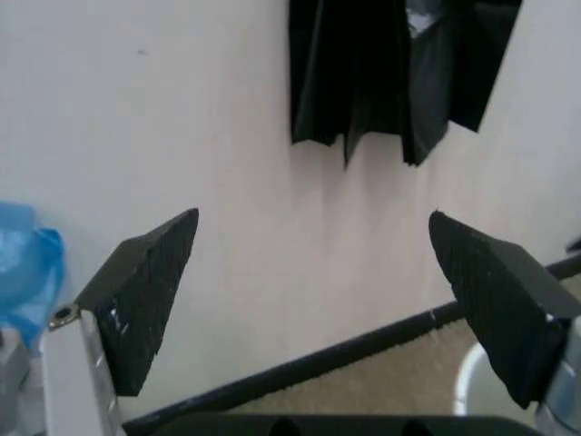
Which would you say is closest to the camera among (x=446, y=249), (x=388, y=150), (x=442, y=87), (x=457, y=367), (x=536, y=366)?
(x=536, y=366)

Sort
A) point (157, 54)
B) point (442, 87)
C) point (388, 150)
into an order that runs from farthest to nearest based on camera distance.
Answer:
point (388, 150), point (442, 87), point (157, 54)

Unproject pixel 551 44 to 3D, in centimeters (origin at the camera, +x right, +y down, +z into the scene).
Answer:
(42.9, -22.0, 47.5)

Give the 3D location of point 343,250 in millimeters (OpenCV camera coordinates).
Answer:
(97, 36, 519)

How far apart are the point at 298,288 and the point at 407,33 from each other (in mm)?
336

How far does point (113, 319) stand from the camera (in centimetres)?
7.4

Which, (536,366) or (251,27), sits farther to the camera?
(251,27)

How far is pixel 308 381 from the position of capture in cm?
62.3

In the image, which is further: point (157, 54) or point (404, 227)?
point (404, 227)

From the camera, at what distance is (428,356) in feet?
2.17

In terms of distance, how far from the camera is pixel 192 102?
0.34m

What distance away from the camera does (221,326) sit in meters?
0.50

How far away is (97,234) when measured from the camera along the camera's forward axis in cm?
36.8

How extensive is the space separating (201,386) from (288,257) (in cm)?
24.9

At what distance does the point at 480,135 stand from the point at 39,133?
0.64 m

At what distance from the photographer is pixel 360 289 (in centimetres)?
57.7

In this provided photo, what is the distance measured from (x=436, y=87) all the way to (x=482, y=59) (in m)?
0.07

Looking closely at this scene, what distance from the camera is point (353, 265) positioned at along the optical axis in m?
0.54

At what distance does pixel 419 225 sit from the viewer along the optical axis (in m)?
0.56

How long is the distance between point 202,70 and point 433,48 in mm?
268

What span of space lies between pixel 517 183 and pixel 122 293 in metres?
0.74

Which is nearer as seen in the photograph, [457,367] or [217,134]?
[217,134]

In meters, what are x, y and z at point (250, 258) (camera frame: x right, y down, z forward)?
(-0.060, 0.041, 0.460)
